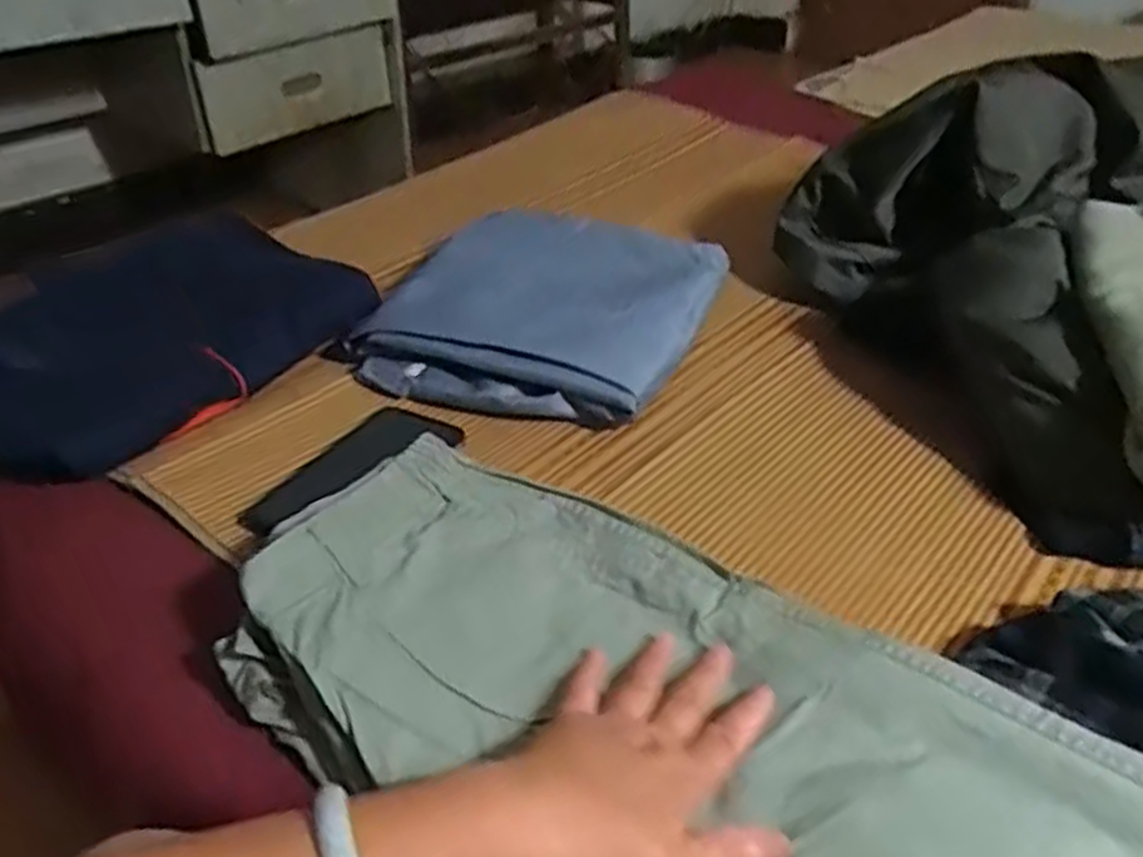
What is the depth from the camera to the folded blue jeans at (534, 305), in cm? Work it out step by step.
Edge pixels: (343, 351), (728, 258)
Physical size parallel to the image plane ≈ 35.2 cm
Apparent size = √((728 - 343)² + (351 - 258)²) = 396 px
Focal length ≈ 880 px
Depth = focal length × physical size / apparent size = 880 × 35.2 / 396 = 78.2 cm
